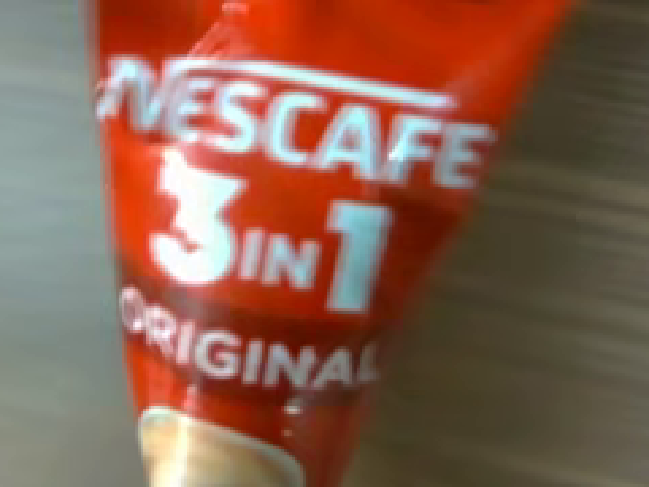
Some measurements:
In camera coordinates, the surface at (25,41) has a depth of 9.3 cm.
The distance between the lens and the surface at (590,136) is 8.3 cm.
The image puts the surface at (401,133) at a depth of 6.5 cm.
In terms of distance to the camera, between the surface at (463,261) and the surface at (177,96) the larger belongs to the surface at (463,261).
